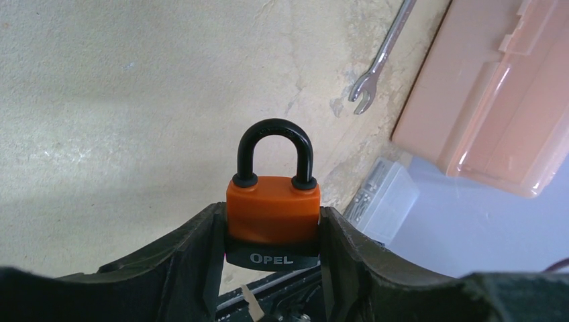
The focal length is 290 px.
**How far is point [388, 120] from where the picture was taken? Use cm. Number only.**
46.5

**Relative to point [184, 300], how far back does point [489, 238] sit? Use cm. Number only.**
49.0

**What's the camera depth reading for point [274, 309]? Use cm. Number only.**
45.2

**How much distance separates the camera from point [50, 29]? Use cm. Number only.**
14.3

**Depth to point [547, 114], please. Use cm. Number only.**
35.8

